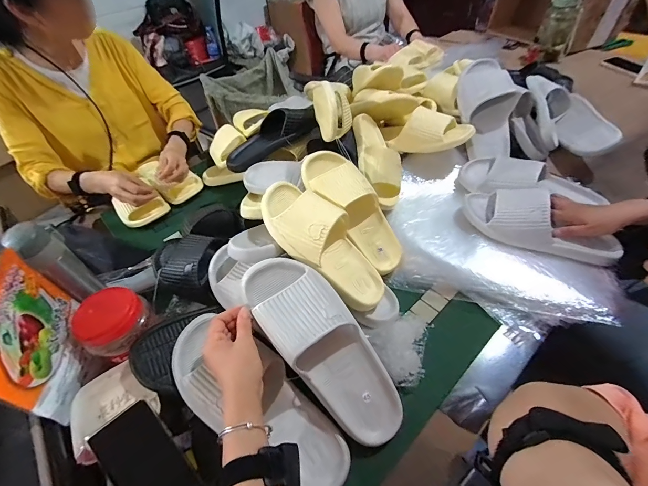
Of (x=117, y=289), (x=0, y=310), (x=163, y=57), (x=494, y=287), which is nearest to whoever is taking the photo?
(x=0, y=310)

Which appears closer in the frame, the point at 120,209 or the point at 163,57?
the point at 120,209

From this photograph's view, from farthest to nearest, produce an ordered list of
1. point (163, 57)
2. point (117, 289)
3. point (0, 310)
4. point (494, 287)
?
point (163, 57) → point (494, 287) → point (117, 289) → point (0, 310)

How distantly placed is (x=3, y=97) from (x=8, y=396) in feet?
2.58

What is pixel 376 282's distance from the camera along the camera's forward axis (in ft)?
1.71

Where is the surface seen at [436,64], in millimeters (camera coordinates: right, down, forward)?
(418, -663, 1147)

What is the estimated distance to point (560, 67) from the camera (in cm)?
119.5

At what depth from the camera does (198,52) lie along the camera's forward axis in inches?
85.68

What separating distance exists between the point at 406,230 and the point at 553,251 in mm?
252

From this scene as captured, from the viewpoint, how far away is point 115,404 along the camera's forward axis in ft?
1.39

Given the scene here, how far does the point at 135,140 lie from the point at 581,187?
115.5 centimetres

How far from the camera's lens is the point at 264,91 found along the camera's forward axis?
1548mm

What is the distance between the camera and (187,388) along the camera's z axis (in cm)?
40.5

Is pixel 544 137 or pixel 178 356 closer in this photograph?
pixel 178 356

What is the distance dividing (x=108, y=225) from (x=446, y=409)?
0.84 meters

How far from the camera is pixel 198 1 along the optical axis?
2.14 m

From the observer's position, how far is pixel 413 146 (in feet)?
2.37

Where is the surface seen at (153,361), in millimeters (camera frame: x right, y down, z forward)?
(-239, 166, 432)

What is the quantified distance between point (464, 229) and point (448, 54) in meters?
1.03

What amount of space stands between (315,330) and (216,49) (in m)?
2.44

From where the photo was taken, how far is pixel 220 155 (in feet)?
2.63

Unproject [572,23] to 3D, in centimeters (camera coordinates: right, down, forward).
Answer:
(84.0, -74.3, 104.5)

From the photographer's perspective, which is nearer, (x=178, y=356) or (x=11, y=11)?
(x=178, y=356)
